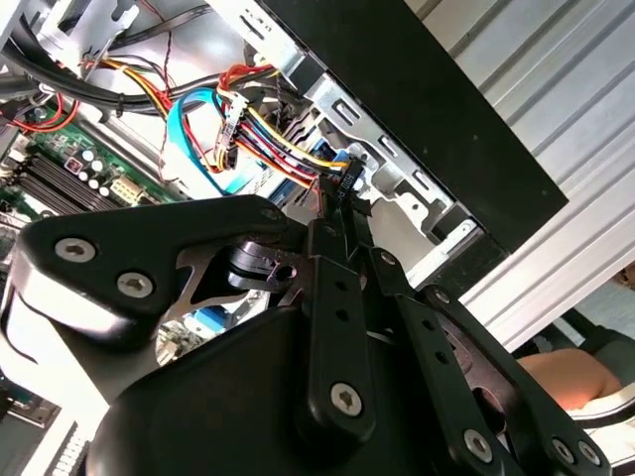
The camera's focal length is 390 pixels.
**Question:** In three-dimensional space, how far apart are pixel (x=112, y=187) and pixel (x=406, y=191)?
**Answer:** 0.241 m

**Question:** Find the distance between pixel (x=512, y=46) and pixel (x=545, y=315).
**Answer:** 0.287 m

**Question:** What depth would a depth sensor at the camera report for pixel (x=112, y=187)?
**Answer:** 0.313 m

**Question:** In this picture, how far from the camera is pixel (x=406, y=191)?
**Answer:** 0.190 m

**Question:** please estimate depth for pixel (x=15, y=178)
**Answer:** 0.302 m

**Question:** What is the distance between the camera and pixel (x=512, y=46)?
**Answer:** 0.316 m

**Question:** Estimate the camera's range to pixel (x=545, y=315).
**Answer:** 0.434 m

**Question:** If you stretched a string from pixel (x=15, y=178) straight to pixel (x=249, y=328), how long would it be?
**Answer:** 0.321 m

